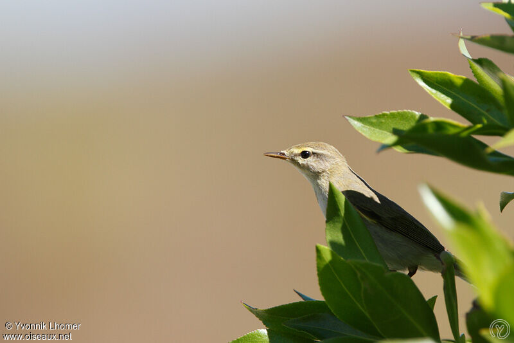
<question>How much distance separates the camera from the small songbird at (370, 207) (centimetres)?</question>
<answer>30.4 centimeters</answer>
